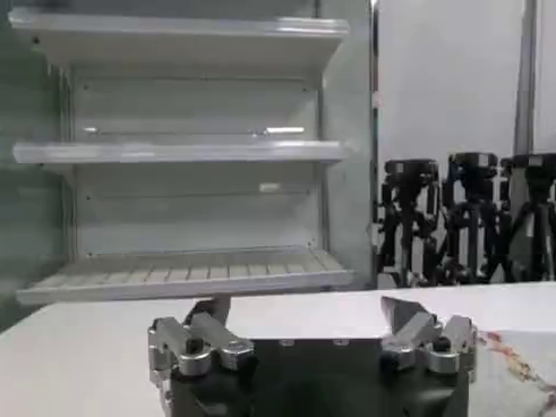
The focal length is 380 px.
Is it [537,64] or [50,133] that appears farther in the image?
[537,64]

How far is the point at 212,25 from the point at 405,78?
103.5 cm

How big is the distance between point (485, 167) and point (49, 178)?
1464mm

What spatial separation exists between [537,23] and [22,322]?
2340mm

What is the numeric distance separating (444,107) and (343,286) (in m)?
1.15

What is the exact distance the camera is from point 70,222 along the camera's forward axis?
1302 millimetres

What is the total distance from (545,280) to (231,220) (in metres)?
1.14

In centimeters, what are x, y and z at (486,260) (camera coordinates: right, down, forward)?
(76.0, 18.8, 134.3)

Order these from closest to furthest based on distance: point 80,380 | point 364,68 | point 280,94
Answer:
1. point 80,380
2. point 364,68
3. point 280,94

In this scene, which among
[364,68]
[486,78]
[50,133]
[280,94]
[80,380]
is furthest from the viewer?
[486,78]

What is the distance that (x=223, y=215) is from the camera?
139.9 centimetres

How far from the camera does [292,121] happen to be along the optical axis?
1456 millimetres

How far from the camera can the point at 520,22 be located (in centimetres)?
180.7

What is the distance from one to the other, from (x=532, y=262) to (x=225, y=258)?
113.5 centimetres

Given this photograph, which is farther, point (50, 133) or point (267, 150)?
point (50, 133)

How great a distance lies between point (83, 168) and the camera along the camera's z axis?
131.1 cm

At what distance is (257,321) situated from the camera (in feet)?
1.90

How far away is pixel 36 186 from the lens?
111.6cm

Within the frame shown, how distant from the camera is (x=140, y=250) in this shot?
1.36m

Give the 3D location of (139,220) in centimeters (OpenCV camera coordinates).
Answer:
(-49.7, 4.3, 135.3)

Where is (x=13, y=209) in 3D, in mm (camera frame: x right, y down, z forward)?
(-699, 1, 990)

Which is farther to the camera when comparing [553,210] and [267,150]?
[553,210]

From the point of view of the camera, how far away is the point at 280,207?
1430 mm
